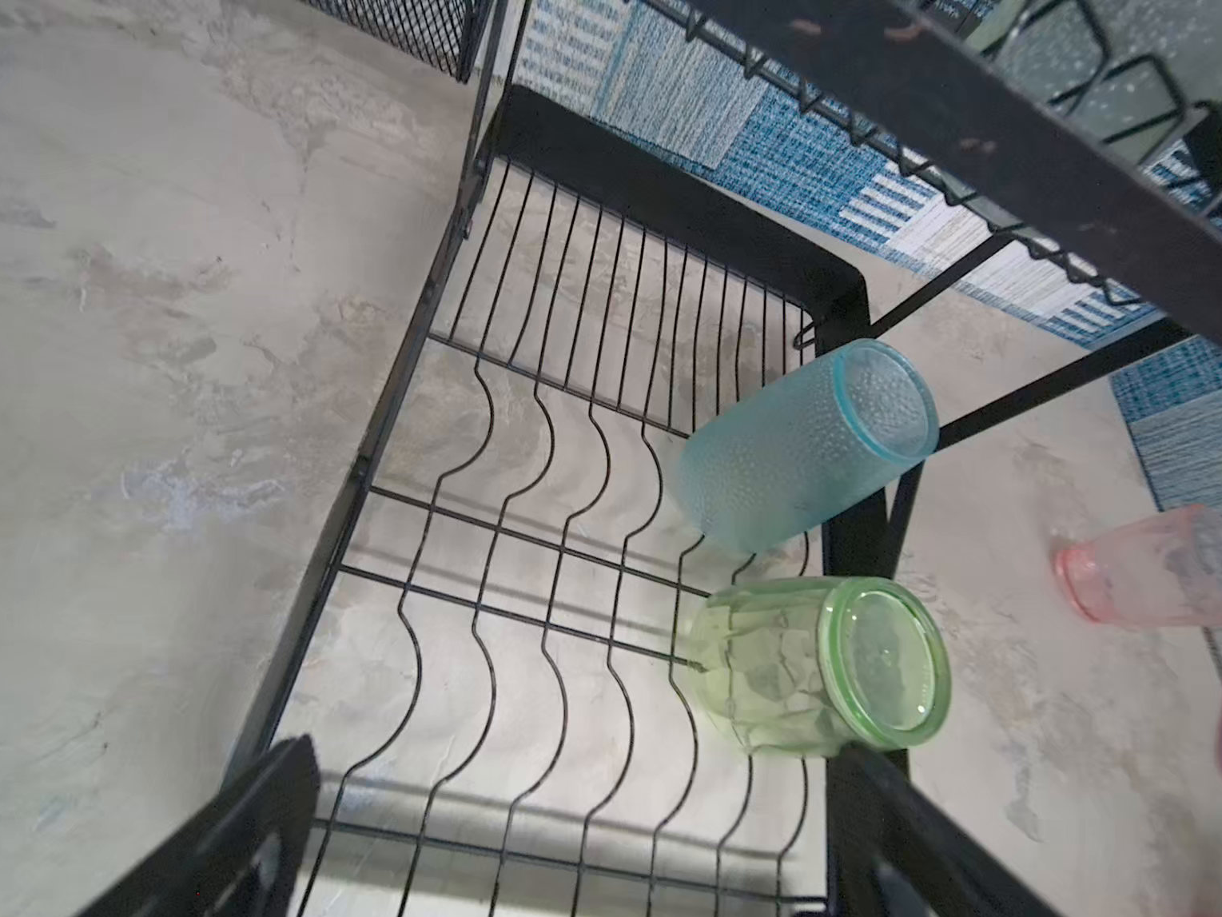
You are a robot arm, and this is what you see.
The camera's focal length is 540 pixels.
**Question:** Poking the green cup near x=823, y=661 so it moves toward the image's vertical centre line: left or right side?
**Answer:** right

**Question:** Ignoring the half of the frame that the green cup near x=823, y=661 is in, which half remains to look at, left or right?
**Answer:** left

